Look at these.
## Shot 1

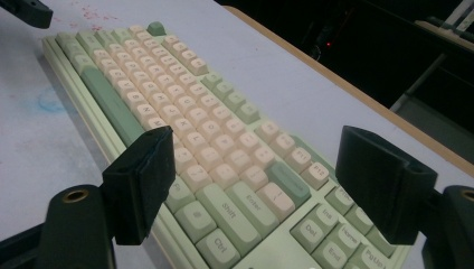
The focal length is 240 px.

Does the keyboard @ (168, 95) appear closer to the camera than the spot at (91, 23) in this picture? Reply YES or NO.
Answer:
YES
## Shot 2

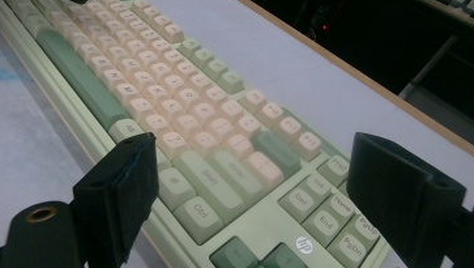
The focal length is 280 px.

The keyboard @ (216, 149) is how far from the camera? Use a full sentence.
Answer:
The distance from the camera to the keyboard @ (216, 149) comes out to 18.8 centimeters.
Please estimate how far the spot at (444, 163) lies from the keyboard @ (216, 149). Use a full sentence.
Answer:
The distance separating the spot at (444, 163) and the keyboard @ (216, 149) is roughly 29.8 centimeters.
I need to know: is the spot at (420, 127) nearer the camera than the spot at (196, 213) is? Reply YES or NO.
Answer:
NO
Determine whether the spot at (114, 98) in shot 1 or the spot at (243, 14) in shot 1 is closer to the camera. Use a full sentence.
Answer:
Of the spot at (114, 98) in shot 1 and the spot at (243, 14) in shot 1, nearest the camera position is the spot at (114, 98) in shot 1.
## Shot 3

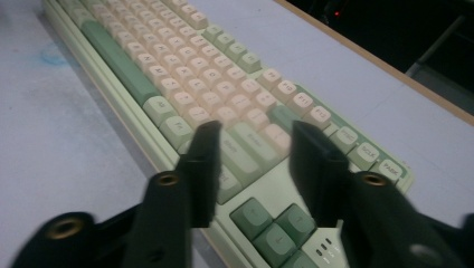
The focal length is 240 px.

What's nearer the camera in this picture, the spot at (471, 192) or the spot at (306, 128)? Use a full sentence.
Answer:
Looking at the spot at (471, 192) and the spot at (306, 128), the camera sits closer to the spot at (306, 128).
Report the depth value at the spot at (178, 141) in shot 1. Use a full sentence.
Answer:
The depth at the spot at (178, 141) in shot 1 is 19.0 centimeters.
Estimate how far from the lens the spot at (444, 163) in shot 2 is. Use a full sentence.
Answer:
The distance from the camera to the spot at (444, 163) in shot 2 is 33.5 centimeters.
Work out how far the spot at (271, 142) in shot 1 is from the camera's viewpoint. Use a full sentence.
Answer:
The depth of the spot at (271, 142) in shot 1 is 21.6 centimeters.
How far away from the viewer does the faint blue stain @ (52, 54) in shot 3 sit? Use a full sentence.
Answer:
The camera is separated from the faint blue stain @ (52, 54) in shot 3 by 22.4 centimeters.
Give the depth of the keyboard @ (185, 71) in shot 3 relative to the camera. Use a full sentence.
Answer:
The distance from the camera to the keyboard @ (185, 71) in shot 3 is 20.5 centimeters.
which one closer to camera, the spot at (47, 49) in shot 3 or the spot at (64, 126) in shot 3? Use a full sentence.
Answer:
Of the spot at (47, 49) in shot 3 and the spot at (64, 126) in shot 3, the lower depth value goes to the spot at (64, 126) in shot 3.
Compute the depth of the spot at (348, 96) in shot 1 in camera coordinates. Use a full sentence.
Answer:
The camera sees the spot at (348, 96) in shot 1 at a depth of 40.7 centimeters.
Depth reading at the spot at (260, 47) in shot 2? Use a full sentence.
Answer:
The depth at the spot at (260, 47) in shot 2 is 41.2 centimeters.
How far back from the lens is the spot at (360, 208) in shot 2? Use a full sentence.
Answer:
In camera coordinates, the spot at (360, 208) in shot 2 has a depth of 9.4 centimeters.
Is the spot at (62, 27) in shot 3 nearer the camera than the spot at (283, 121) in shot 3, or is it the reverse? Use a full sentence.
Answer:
Measured from the camera, the closer of the spot at (62, 27) in shot 3 and the spot at (283, 121) in shot 3 is the spot at (283, 121) in shot 3.
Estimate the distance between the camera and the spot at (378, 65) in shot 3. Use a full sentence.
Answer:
Relative to the camera, the spot at (378, 65) in shot 3 sits at a depth of 43.8 centimeters.
